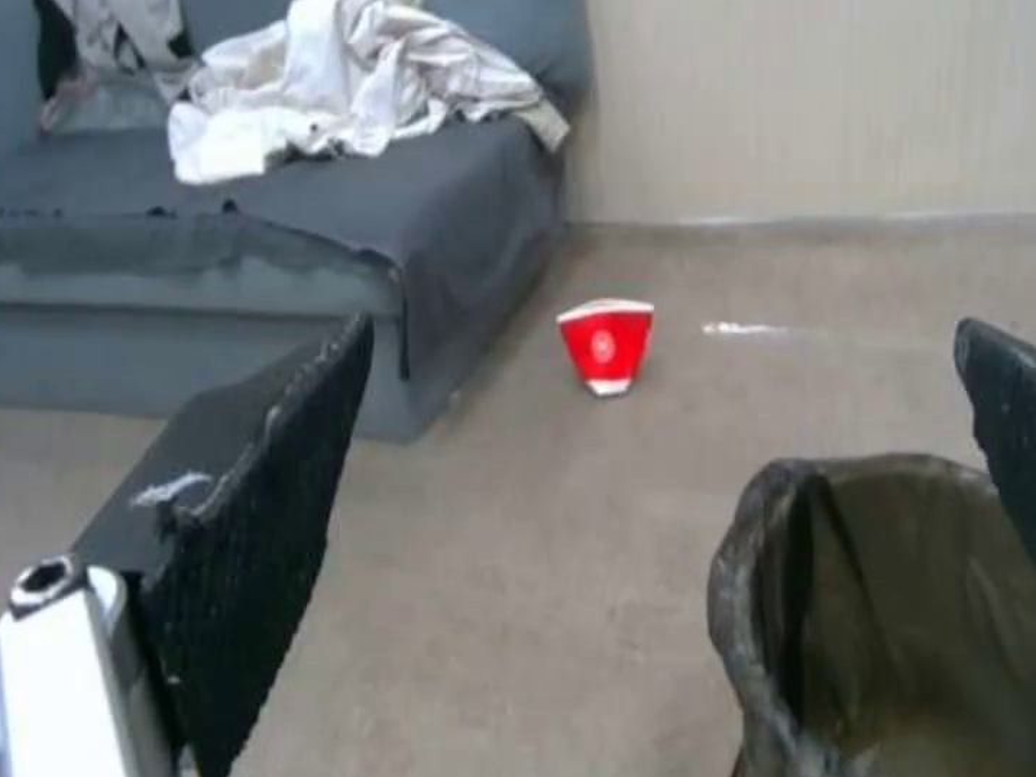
Question: I'd like to know the width of the small red cup.
(a) 13.0 cm
(b) 98.2 cm
(c) 50.1 cm
(d) 25.6 cm
Answer: a

Question: Find the distance between the small red cup and the camera.
(a) 343.8 cm
(b) 604.4 cm
(c) 111.2 cm
(d) 195.6 cm
Answer: c

Question: Please identify which of the can and the grey sofa is nearest the camera.
(a) the can
(b) the grey sofa
Answer: a

